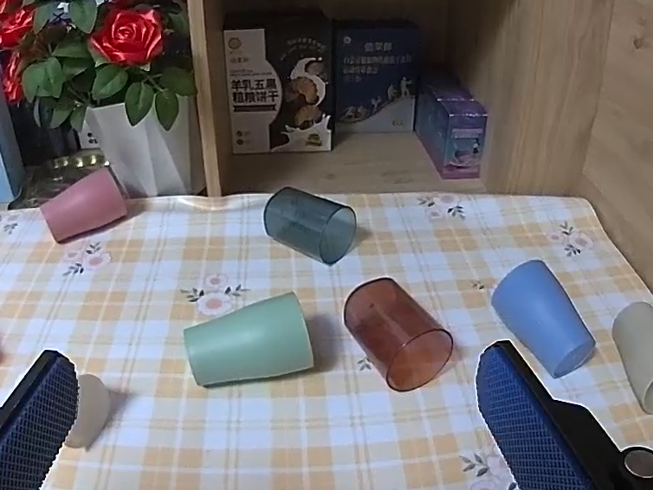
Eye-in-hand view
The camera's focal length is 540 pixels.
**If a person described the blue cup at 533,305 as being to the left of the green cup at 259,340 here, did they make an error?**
yes

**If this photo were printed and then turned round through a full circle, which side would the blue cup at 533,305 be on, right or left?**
right

